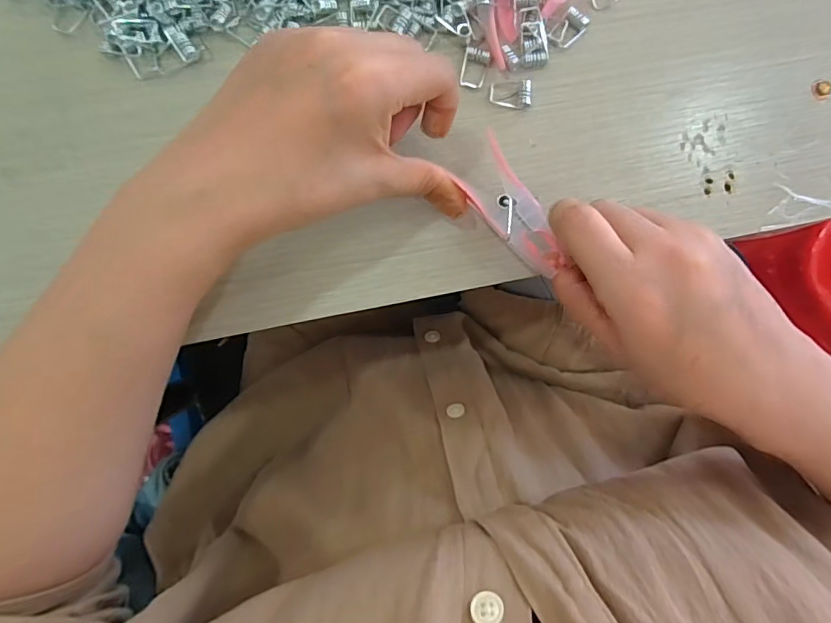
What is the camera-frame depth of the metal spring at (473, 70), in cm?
27.7
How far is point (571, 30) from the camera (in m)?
0.281
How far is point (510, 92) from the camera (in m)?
0.274
